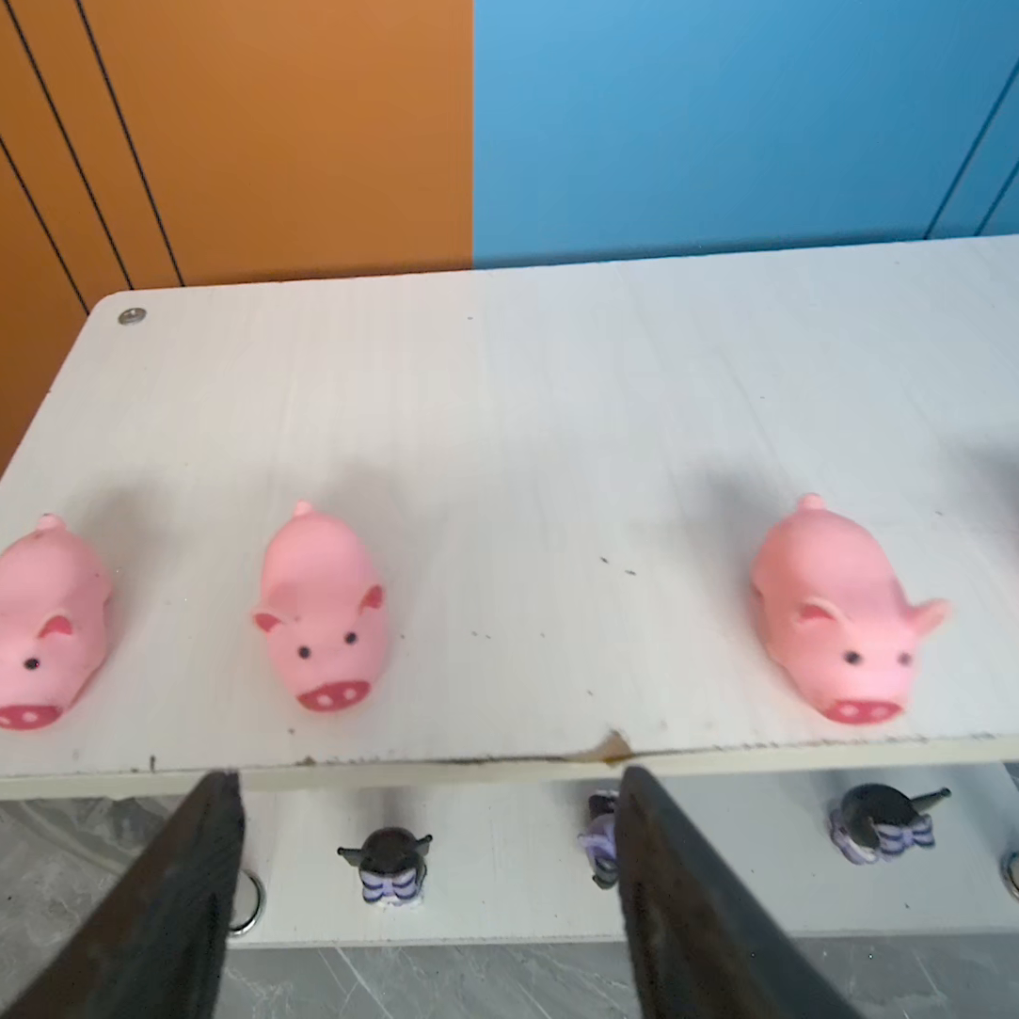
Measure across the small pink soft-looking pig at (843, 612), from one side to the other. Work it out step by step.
Real size ≈ 3.5 cm
Opposite edges: (788, 674), (888, 562)
Size in the image = √((888 - 788)² + (674 - 562)²) = 150 px
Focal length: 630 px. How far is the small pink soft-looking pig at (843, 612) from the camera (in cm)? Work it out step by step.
Depth = focal length × real size / size in the image = 630 × 3.5 / 150 = 14.7 cm
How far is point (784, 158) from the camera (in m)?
0.40
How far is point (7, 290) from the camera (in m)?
0.43
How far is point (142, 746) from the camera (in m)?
0.16
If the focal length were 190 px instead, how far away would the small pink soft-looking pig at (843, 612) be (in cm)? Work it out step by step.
Depth = focal length × real size / size in the image = 190 × 3.5 / 150 = 4.4 cm
